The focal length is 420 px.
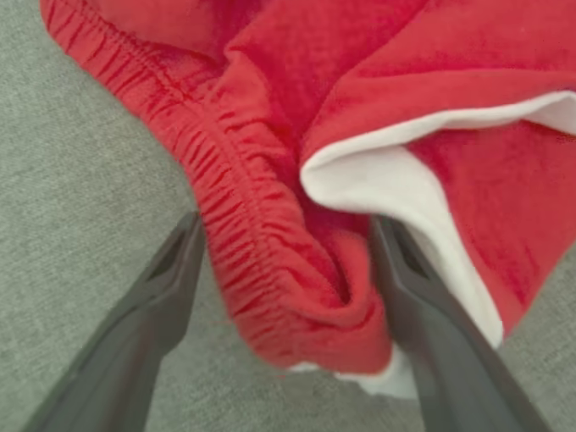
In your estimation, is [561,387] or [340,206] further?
[561,387]

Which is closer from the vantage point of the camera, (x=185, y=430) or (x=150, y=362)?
(x=150, y=362)

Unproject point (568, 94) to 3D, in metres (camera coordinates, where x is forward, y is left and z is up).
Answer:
(0.096, -0.067, 0.029)

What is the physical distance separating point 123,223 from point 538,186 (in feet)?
0.374

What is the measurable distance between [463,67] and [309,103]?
1.58 inches

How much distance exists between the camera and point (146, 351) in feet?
0.246

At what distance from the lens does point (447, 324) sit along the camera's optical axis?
0.238 feet

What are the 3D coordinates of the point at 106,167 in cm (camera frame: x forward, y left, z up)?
(12.1, 5.4, 1.4)

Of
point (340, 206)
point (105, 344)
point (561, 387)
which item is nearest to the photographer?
point (105, 344)

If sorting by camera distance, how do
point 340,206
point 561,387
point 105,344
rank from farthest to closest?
point 561,387, point 340,206, point 105,344

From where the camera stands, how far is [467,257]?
9.6 cm

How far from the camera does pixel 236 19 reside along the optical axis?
0.109 m

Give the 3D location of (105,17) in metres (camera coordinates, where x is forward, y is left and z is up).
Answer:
(0.110, 0.051, 0.056)

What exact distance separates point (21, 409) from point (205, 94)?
0.094m

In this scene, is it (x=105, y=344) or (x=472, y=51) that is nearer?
(x=105, y=344)

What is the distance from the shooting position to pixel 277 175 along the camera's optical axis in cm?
10.2

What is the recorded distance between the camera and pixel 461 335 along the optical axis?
7.0cm

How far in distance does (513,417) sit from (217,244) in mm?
69

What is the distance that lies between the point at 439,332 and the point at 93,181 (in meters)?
0.100

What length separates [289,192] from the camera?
0.100 meters

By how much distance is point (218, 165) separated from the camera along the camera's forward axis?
0.104m

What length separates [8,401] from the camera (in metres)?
0.106

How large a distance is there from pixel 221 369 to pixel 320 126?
0.067 m
